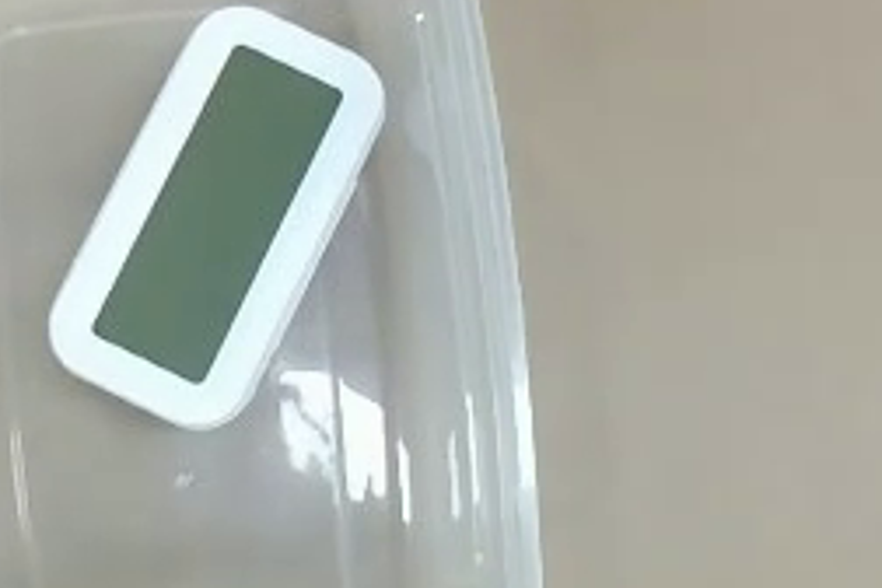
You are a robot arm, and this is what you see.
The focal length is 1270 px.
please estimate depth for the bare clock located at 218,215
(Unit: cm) 41.5 centimeters
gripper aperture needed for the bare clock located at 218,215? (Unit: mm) 75 millimeters
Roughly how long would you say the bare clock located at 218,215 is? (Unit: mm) 138 millimeters
